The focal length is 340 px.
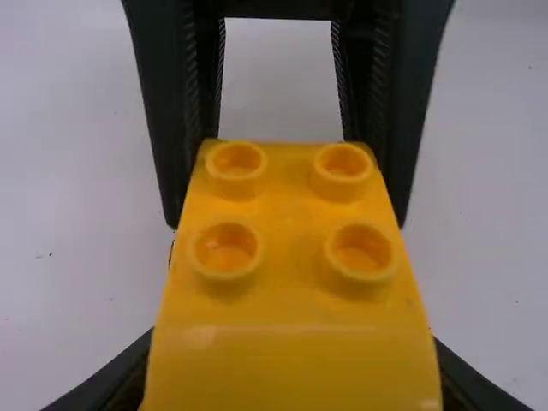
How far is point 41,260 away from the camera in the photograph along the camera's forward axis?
12.3cm

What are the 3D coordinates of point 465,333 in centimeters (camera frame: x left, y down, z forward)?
(-5.7, 3.8, 10.2)

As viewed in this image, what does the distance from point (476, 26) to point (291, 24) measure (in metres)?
0.14

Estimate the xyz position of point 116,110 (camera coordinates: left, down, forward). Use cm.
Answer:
(9.2, -5.5, 18.5)

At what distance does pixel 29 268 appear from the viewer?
12.1 centimetres

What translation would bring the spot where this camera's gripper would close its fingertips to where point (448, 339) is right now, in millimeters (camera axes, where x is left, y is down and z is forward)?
(-50, 5, 6)

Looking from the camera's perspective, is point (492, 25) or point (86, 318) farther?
point (492, 25)

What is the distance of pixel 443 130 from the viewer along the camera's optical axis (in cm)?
16.7

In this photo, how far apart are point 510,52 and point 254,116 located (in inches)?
7.08

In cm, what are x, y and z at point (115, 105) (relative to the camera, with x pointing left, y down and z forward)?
(9.4, -5.8, 18.8)

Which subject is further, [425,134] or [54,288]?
[425,134]

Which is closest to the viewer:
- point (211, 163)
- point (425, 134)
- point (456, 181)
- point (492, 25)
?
point (211, 163)

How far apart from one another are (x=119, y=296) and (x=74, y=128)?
0.362ft

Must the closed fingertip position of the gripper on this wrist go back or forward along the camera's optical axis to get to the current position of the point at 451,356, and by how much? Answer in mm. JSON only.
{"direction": "back", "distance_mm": 34}

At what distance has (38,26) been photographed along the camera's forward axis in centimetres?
26.4

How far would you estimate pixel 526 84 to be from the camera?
19.4 cm

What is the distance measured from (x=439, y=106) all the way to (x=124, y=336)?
18.3 cm

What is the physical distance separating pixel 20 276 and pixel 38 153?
7.2 cm

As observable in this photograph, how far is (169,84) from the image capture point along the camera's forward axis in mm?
57

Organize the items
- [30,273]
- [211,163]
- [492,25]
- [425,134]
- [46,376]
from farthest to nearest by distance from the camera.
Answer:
[492,25] → [425,134] → [30,273] → [46,376] → [211,163]

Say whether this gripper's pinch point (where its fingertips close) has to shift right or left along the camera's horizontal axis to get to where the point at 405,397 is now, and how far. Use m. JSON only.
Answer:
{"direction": "right", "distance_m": 0.016}

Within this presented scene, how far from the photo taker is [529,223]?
0.13 m

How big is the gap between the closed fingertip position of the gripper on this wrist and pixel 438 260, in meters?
0.06

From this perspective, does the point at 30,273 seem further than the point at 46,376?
Yes

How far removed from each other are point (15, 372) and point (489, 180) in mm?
185

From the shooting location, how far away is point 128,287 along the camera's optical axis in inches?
4.53

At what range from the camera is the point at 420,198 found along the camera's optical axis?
13.8 cm
